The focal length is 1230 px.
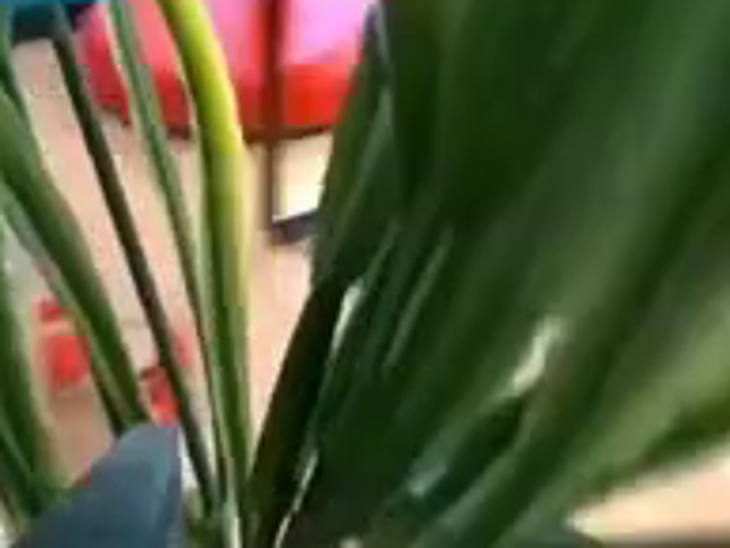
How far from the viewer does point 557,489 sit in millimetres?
84

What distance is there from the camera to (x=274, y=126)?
0.503 m

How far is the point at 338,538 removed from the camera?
0.324 ft

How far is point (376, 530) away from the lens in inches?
3.79

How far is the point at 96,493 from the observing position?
90 mm
